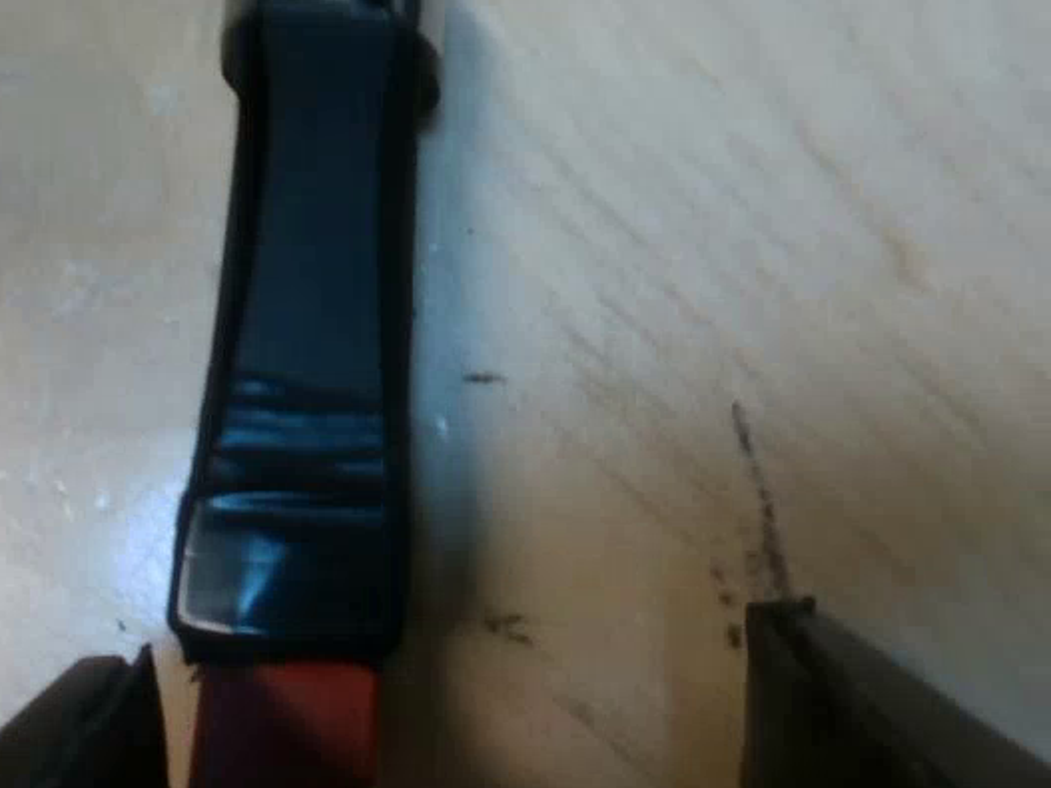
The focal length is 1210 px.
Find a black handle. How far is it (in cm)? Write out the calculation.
Pixel: (290, 557)
Endpoints: (281, 657), (344, 4)
Size in the image = √((344 − 281)² + (657 − 4)²) = 656 px
Actual size ≈ 7.1 cm
Distance from the camera = focal length × actual size ÷ size in the image = 1210 × 7.1 ÷ 656 = 13.1 cm
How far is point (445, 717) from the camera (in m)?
0.155
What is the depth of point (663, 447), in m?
0.160
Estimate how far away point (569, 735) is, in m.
0.156
